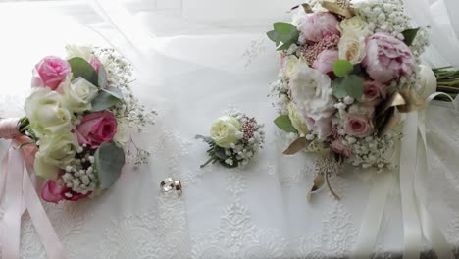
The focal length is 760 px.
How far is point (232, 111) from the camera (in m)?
1.18
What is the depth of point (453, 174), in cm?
113.5
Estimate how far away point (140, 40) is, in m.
1.19
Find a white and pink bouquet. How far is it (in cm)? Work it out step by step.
Pixel: (81, 123)
Endpoints: (70, 199), (93, 48)
Span in the image = √((93 − 70)² + (199 − 48)²) = 153 px
Real span ≈ 21.4 cm
Distance = focal length × real span ÷ span in the image = 760 × 21.4 ÷ 153 = 106.3 cm
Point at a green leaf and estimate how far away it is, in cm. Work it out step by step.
Pixel: (108, 164)
Endpoints: (105, 188), (111, 142)
Span in the image = √((111 − 105)² + (188 − 142)²) = 46 px
Real span ≈ 6.5 cm
Distance = focal length × real span ÷ span in the image = 760 × 6.5 ÷ 46 = 107.4 cm
